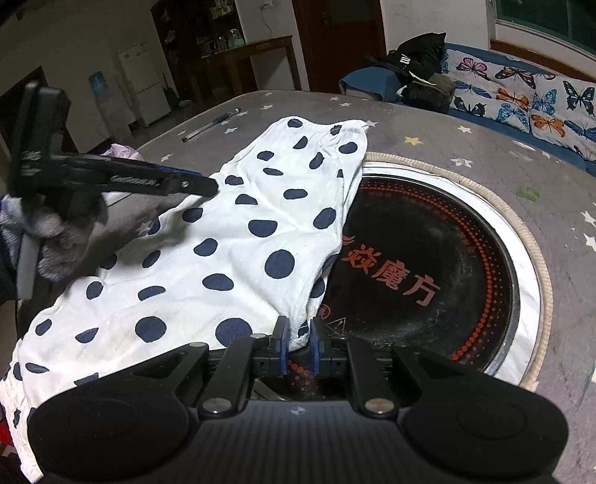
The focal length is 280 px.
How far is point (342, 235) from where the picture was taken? Around 22.5 cm.
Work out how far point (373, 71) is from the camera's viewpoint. Around 115.0 cm.
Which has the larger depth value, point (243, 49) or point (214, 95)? Point (214, 95).
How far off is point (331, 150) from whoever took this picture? Around 28.5 cm.
